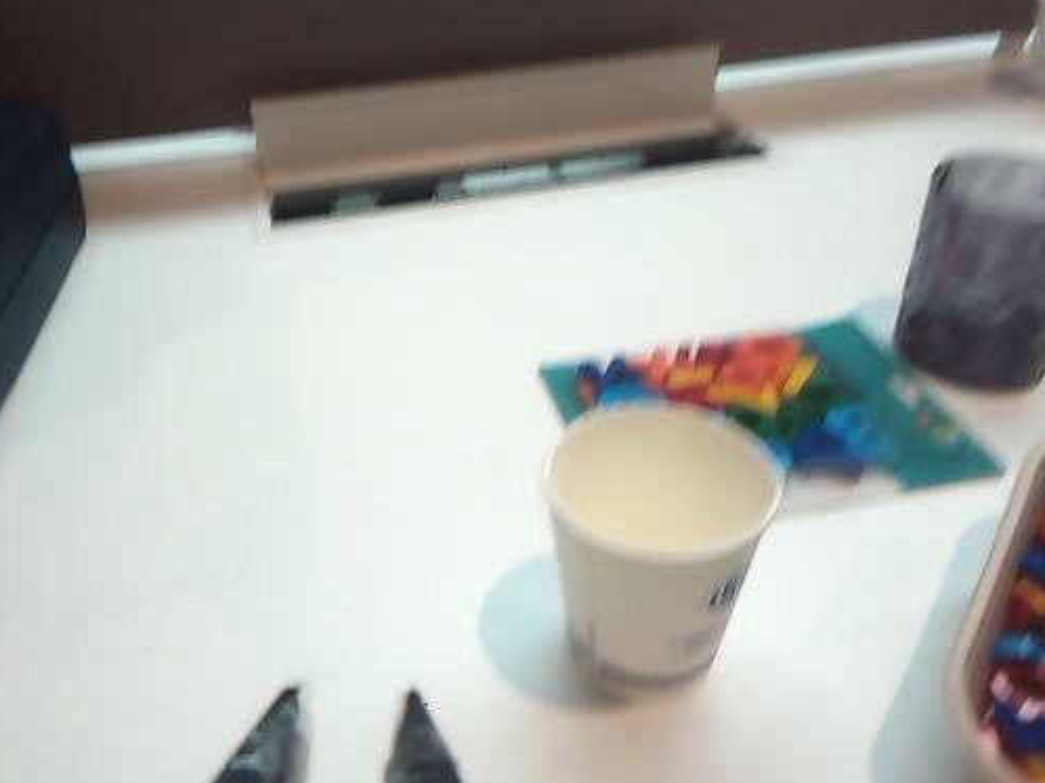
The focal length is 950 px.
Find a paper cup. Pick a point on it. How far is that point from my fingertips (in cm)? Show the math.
Where the fingertips would meet: pixel (348, 729), depth: about 9.5 cm
Paper cup: pixel (664, 492), depth: about 34.9 cm
Ahead = object depth - fingertip depth = 34.9 - 9.5 = 25.4 cm
Right of the fingertips: about 9.1 cm
Down from the fingertips: about 1.5 cm
Total distance = sqrt(ahead^2 + right^2 + down^2) = sqrt(25.4^2 + 9.1^2 + 1.5^2) = 27.0 cm
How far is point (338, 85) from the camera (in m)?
0.73
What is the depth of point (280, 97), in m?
0.70
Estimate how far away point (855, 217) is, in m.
0.63
